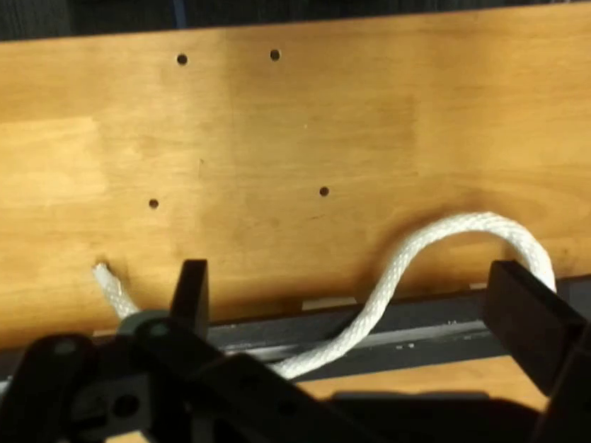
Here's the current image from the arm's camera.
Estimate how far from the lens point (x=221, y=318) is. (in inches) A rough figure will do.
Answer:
roughly 20 inches
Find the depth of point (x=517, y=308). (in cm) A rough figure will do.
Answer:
roughly 15 centimeters
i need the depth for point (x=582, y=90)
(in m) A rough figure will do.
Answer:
roughly 0.49 meters
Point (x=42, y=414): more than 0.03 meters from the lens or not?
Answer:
yes
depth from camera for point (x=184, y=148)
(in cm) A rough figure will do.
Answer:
roughly 46 centimeters
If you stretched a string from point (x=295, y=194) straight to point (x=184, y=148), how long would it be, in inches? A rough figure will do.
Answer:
roughly 4 inches
